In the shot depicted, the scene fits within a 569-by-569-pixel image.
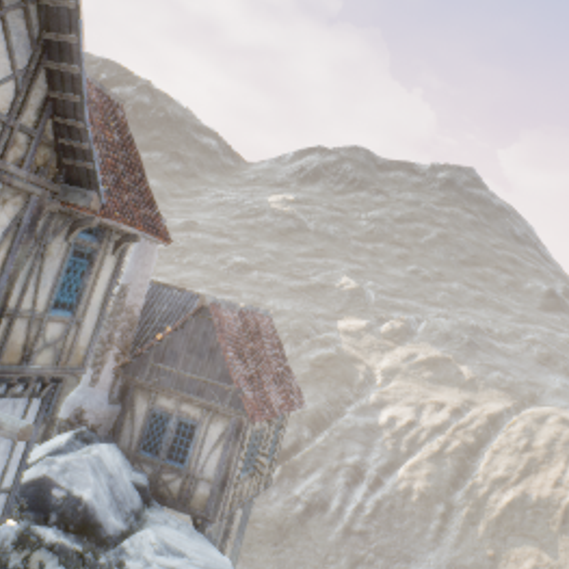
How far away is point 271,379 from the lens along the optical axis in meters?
25.4

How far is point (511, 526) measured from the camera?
154 ft

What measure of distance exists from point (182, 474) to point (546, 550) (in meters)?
31.5

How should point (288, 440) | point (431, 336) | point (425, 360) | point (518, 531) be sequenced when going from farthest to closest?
1. point (431, 336)
2. point (425, 360)
3. point (288, 440)
4. point (518, 531)

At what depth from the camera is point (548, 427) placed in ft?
189

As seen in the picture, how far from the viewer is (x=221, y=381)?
2210 centimetres

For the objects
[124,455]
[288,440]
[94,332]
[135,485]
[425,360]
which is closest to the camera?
[94,332]

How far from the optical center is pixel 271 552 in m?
43.1

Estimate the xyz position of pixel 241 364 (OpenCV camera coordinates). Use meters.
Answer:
(-1.28, 2.26, 22.81)

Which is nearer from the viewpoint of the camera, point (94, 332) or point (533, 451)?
point (94, 332)

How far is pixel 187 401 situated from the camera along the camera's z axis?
22406mm

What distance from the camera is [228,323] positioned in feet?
76.2

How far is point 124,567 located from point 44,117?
10.8m

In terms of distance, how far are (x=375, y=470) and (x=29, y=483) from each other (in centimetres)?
3520

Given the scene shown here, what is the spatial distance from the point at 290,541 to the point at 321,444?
920cm

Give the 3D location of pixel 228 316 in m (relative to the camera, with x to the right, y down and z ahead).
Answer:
(-1.77, 0.82, 23.46)

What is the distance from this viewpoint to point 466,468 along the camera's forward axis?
2084 inches

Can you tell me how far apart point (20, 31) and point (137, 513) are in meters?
13.9

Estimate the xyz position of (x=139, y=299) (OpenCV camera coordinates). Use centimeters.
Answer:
(-454, 24, 2287)

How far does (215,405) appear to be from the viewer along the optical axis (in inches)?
867

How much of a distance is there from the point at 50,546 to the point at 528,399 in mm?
56383

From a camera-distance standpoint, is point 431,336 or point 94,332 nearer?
point 94,332

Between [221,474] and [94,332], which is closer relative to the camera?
[94,332]
